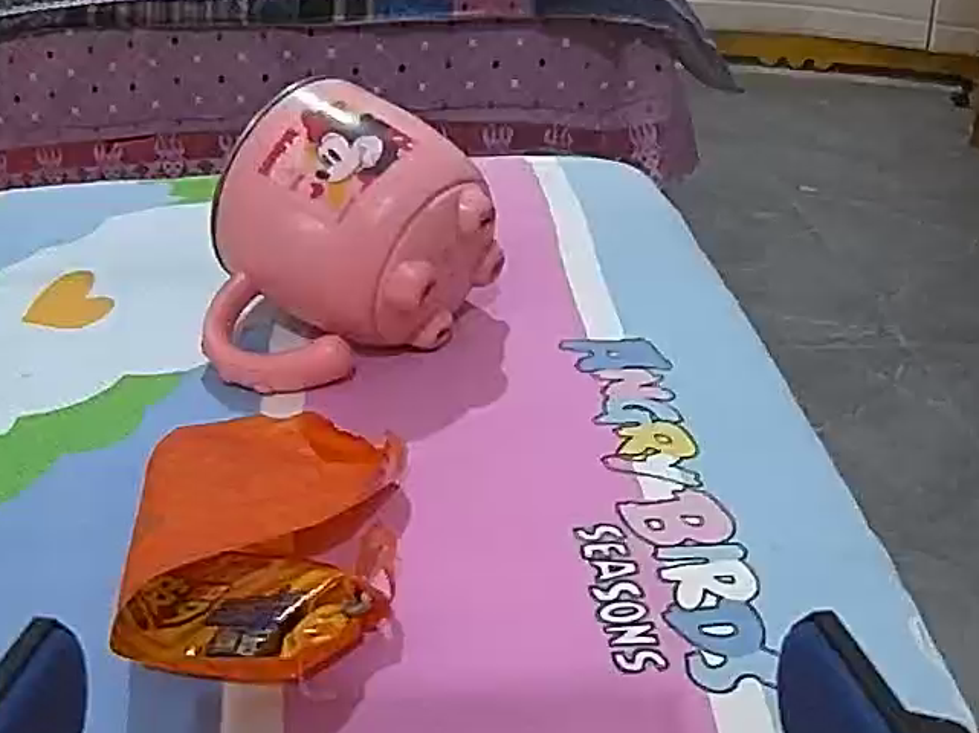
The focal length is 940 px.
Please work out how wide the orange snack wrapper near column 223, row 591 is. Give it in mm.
Approximately 61 mm.
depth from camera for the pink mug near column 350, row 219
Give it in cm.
Approximately 27.3 cm.
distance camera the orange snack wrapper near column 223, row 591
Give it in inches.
Approximately 7.8 in.
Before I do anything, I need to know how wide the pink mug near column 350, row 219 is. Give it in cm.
Approximately 9.2 cm.
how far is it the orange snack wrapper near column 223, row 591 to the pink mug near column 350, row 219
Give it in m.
Approximately 0.121 m.
